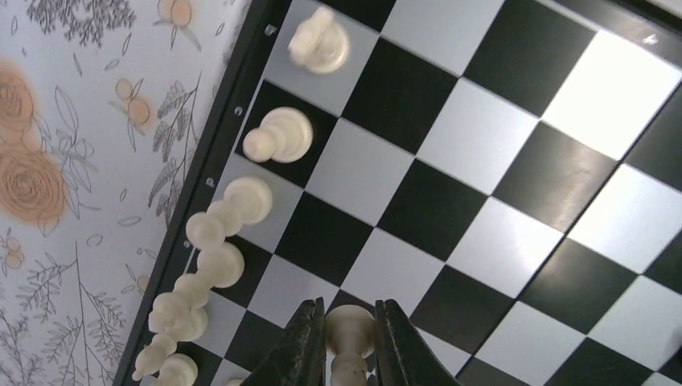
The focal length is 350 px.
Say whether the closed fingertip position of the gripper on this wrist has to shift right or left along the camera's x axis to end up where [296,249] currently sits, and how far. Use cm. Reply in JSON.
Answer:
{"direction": "left", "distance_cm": 2.1}

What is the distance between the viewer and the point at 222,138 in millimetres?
137

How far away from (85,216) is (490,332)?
20.0 centimetres

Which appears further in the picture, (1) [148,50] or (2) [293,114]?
(1) [148,50]

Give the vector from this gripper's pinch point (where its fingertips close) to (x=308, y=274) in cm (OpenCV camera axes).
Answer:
(-1.6, 0.1, 5.2)

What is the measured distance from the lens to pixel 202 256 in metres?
0.14

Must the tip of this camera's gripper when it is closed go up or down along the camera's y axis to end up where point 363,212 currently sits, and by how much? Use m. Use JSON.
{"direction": "up", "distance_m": 0.026}

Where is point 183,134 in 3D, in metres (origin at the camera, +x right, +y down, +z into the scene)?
(-0.072, -0.026, 0.157)

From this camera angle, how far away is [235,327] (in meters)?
0.16

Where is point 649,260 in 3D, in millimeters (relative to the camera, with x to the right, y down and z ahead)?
(114, 25, 128)

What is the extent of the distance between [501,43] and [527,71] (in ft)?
0.04

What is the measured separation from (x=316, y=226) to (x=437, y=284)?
55mm

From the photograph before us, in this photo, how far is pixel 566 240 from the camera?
130 millimetres

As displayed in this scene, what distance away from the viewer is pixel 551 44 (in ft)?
0.38

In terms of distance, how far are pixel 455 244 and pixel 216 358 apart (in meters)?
0.12

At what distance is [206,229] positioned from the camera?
0.339 ft

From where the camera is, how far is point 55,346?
20.1 centimetres

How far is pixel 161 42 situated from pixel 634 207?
197 millimetres

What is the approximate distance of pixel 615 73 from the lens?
114 mm

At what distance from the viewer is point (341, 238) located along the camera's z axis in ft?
0.46

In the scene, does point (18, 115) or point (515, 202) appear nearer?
point (515, 202)

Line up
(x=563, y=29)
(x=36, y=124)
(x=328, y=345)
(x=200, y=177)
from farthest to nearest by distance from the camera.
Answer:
1. (x=36, y=124)
2. (x=200, y=177)
3. (x=563, y=29)
4. (x=328, y=345)

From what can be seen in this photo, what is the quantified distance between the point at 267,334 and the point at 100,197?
0.349ft

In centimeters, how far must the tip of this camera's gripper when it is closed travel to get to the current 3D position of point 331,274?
5.1

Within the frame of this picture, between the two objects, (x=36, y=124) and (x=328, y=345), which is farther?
(x=36, y=124)

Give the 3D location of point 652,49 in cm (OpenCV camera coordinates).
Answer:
(10.0, -4.6, 11.2)

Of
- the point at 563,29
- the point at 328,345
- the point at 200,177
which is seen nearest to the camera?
the point at 328,345
